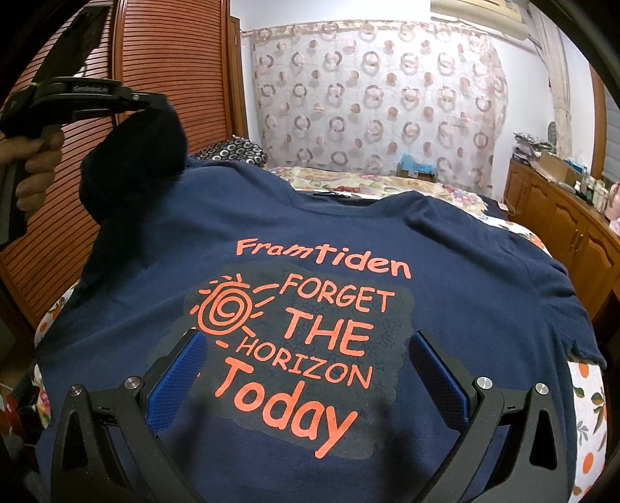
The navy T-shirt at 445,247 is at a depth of 23.3 centimeters.
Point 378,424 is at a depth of 10.3 centimeters.
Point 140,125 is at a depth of 16.8 centimeters.
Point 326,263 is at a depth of 23.1 centimeters.
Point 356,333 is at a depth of 16.1 centimeters.
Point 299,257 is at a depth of 24.0 centimeters.
